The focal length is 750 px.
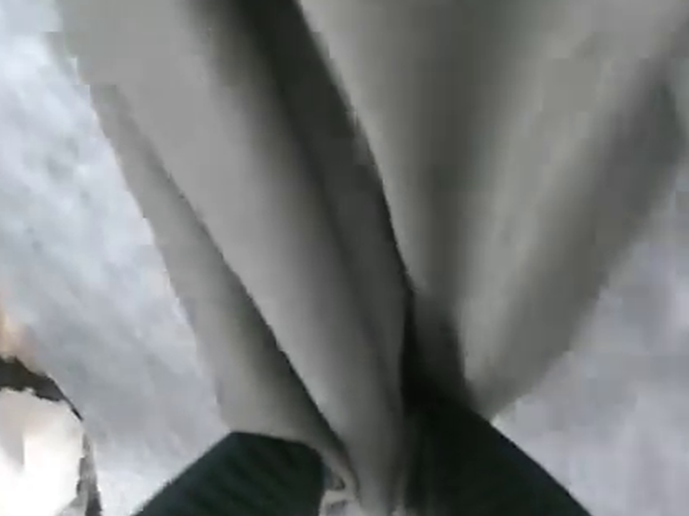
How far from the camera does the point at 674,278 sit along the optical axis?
0.377 feet

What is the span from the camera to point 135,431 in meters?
0.222

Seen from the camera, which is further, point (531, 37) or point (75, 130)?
point (75, 130)

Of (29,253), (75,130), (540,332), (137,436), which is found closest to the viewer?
(540,332)

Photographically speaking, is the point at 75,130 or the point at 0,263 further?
the point at 0,263

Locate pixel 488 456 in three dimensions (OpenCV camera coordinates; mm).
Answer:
(21, 30, 110)

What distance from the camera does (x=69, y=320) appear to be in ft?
0.675

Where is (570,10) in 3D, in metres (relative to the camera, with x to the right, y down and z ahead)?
(0.027, -0.030, 0.089)

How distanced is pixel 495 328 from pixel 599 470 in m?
0.049

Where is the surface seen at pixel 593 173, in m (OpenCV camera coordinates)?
(0.034, -0.011, 0.099)

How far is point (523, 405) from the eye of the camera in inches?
5.70

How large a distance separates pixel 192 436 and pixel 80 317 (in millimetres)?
43

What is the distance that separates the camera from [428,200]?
0.111 metres

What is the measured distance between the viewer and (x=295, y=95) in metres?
0.112

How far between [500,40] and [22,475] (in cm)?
19.6

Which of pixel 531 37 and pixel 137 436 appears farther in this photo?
pixel 137 436

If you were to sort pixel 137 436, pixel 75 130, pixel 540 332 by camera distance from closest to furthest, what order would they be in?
pixel 540 332 < pixel 75 130 < pixel 137 436

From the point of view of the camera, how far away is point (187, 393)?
199 millimetres

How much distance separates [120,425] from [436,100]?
158 millimetres

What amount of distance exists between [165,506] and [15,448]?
0.472 ft

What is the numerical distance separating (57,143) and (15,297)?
6.0cm

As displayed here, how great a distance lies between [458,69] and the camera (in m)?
0.100

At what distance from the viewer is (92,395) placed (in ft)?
0.723
